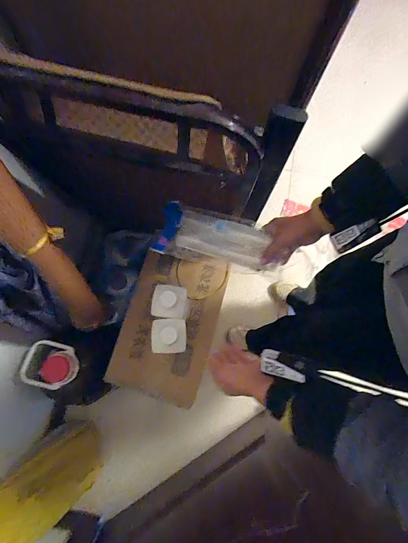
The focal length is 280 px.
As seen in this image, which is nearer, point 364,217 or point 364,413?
point 364,413

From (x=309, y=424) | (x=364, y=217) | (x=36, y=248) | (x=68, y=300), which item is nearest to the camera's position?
(x=364, y=217)

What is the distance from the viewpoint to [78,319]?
2.625 feet

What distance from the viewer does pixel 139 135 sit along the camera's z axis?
0.45 metres

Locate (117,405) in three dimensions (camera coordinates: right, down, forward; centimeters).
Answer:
(-36.5, 56.4, 120.1)

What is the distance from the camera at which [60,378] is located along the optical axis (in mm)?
757

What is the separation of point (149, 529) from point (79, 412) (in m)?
0.45

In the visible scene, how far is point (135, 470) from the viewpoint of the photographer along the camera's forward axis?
1104 millimetres

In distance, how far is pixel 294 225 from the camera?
0.51 metres

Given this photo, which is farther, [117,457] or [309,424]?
[117,457]

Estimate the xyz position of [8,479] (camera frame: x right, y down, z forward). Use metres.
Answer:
(-0.579, 0.619, 0.845)

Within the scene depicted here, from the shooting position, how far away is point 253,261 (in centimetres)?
56.1

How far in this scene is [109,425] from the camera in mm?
1154

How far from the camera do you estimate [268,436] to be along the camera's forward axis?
968 mm

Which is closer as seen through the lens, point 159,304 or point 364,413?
point 364,413

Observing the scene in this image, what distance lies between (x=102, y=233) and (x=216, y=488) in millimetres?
900

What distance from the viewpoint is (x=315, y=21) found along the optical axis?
1.403ft

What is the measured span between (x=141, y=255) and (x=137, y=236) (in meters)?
0.07

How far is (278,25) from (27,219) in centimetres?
50.5

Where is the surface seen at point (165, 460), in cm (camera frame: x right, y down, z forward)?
(-15.1, 74.8, 112.4)

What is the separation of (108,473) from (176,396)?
0.57 m

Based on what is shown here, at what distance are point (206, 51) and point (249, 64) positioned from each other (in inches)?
3.37

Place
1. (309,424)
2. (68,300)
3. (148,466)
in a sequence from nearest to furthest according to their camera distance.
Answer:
1. (309,424)
2. (68,300)
3. (148,466)
